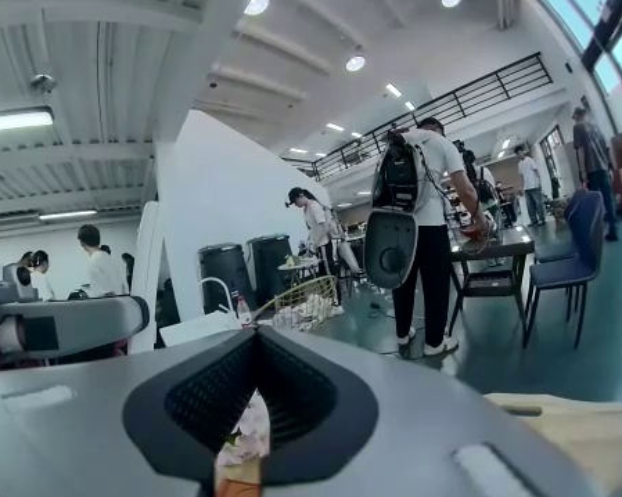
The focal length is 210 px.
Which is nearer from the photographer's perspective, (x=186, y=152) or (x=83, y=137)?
(x=83, y=137)

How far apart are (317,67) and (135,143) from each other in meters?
5.818

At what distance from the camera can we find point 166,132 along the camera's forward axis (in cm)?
166.4

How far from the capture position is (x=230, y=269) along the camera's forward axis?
240.0cm

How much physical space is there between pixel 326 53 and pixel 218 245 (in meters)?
6.133

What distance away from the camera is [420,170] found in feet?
3.437

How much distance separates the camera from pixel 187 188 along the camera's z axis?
2243 mm

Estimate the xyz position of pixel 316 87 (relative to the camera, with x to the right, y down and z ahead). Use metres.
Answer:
(0.428, -5.376, 6.040)

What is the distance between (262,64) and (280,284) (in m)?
5.883

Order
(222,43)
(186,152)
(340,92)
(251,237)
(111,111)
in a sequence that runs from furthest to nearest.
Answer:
(340,92)
(251,237)
(186,152)
(111,111)
(222,43)

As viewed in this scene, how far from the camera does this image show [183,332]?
3.696ft

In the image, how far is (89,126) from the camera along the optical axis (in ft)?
3.989

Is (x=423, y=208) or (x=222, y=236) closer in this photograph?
(x=423, y=208)

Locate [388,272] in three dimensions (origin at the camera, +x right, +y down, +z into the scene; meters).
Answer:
(0.450, 0.137, 1.230)

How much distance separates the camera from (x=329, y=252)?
7.662ft

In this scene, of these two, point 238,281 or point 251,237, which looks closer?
point 238,281

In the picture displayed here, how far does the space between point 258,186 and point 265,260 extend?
1.391 meters

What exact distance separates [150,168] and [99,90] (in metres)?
1.481

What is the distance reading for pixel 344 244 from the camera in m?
2.321

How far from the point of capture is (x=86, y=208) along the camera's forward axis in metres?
2.715

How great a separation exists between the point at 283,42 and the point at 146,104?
4638 mm

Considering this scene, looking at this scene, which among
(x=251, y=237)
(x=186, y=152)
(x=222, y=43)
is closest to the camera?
(x=222, y=43)

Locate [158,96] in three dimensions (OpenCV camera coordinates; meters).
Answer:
(-1.346, -1.426, 1.311)
